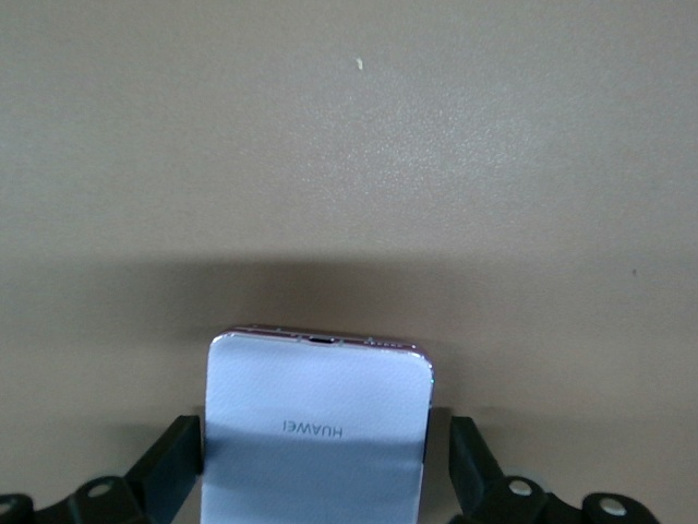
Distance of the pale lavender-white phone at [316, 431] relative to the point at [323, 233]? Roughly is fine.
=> 7 cm
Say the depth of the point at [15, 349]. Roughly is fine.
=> 15 cm
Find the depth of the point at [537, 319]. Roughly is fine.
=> 15 cm
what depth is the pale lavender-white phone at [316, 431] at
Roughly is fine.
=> 14 cm
